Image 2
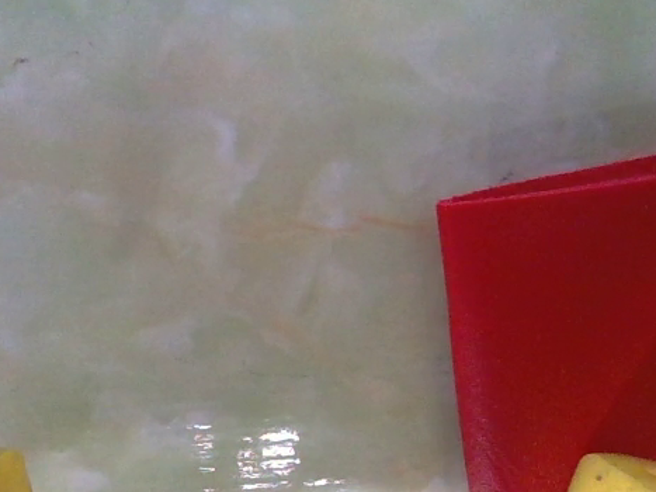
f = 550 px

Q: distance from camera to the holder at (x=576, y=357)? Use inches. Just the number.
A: 3.4
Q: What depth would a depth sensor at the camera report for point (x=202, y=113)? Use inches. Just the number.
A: 3.6
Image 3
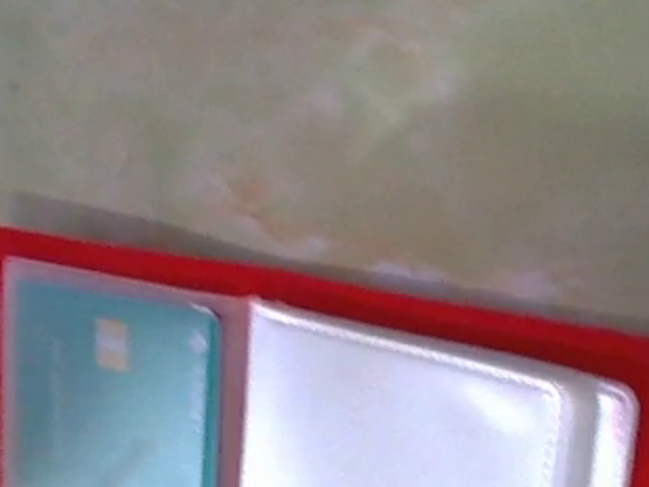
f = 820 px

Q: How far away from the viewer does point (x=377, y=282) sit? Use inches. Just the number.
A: 6.0
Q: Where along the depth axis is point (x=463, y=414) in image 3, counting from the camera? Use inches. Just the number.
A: 5.4
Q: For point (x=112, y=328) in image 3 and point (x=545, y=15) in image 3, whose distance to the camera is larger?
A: point (x=112, y=328) in image 3
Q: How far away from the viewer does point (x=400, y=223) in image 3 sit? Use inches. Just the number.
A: 5.9
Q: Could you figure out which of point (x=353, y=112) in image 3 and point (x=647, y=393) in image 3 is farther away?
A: point (x=353, y=112) in image 3
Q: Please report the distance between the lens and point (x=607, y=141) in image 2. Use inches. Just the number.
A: 3.8
